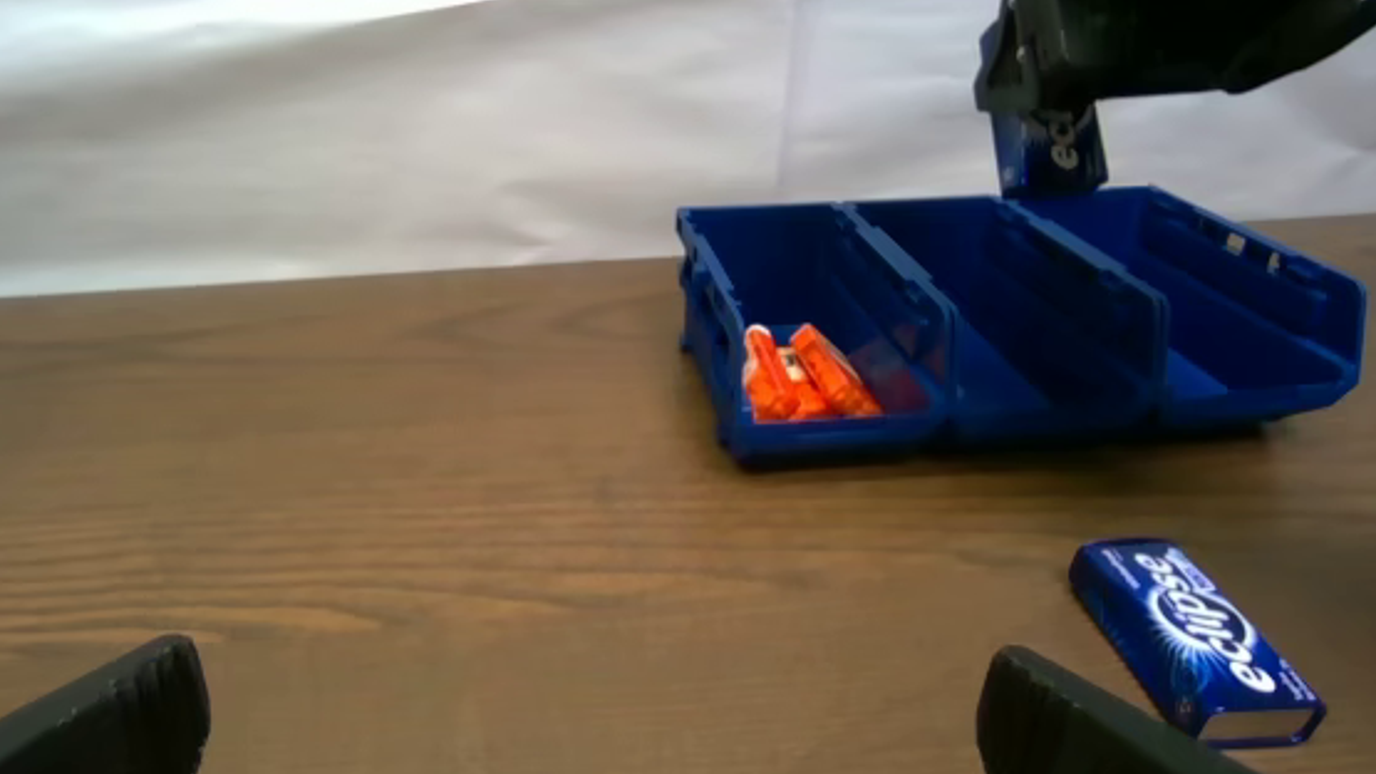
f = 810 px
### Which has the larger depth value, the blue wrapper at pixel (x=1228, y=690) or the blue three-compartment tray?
The blue three-compartment tray.

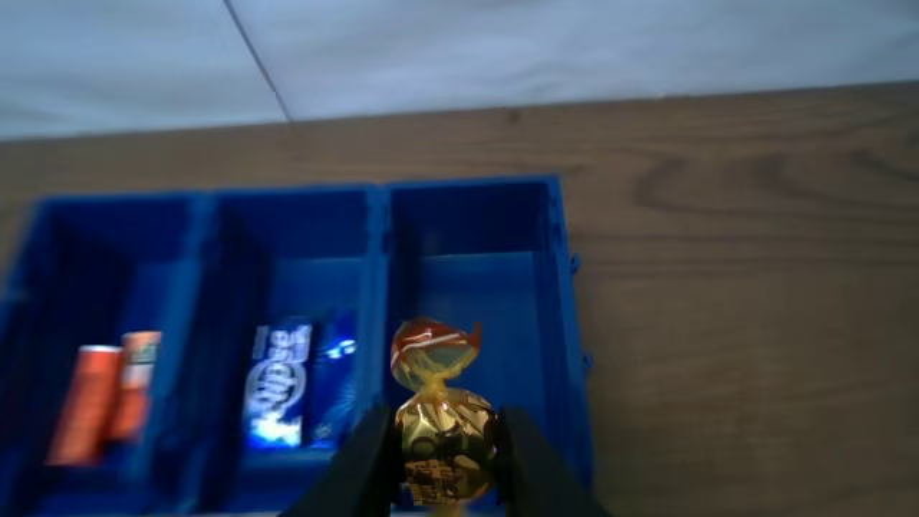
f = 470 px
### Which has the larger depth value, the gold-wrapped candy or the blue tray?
The blue tray.

